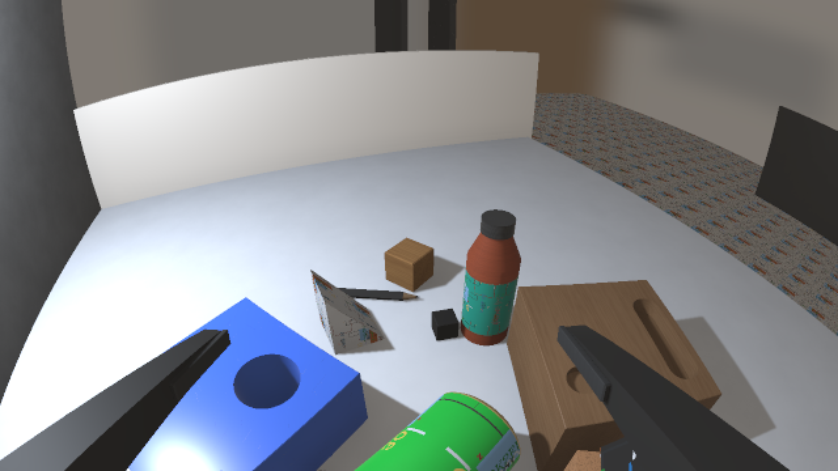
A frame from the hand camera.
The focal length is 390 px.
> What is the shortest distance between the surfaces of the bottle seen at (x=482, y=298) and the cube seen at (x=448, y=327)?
6 mm.
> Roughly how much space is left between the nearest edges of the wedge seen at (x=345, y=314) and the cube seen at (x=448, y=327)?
50 mm.
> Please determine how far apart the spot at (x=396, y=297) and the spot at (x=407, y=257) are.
47 mm.
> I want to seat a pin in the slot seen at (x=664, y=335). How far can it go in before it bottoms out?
15 mm.
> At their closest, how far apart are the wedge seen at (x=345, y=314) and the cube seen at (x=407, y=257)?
51 mm.
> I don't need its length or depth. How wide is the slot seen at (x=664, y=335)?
29 mm.
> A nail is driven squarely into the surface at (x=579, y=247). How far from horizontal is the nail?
90°.
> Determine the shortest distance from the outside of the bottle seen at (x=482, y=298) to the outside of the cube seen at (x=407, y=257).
70 mm.
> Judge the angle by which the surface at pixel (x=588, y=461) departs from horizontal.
0°.
